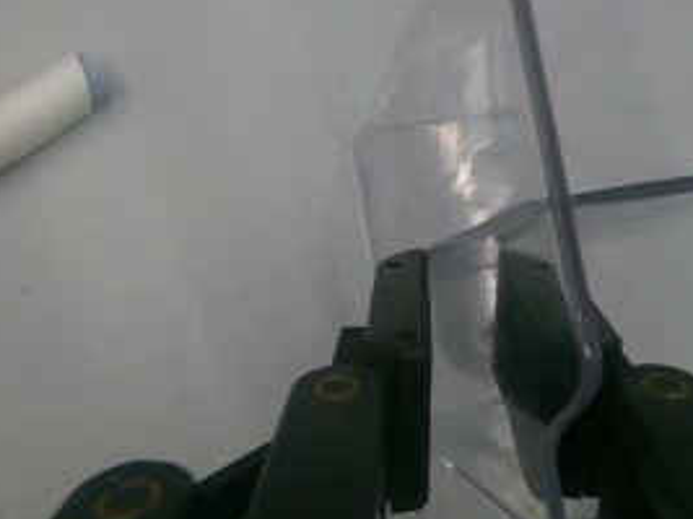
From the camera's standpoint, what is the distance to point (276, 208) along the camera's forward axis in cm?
15.2

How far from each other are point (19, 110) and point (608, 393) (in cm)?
13.4

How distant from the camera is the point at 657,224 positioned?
0.552ft

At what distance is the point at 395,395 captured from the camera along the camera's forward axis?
0.071m

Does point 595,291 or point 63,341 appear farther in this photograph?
point 595,291

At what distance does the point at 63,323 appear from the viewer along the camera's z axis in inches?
5.57

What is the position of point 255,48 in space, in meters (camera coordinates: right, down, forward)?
(-0.024, -0.057, 0.156)

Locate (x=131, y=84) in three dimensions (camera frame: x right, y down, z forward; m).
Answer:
(-0.055, -0.045, 0.150)

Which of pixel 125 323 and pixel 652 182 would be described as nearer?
pixel 125 323

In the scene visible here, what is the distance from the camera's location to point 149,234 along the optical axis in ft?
0.481

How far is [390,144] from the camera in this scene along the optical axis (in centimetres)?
15.5

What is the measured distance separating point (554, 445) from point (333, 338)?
0.084 metres

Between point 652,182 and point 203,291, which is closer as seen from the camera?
point 203,291

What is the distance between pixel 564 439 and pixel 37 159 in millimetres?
135

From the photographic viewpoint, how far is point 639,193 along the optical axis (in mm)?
169

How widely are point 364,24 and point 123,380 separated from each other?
115mm

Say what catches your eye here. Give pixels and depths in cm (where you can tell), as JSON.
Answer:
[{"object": "white desk", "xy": [177, 338], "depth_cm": 14.5}, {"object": "clear plastic box", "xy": [478, 208]}]

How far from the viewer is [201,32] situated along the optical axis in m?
0.155
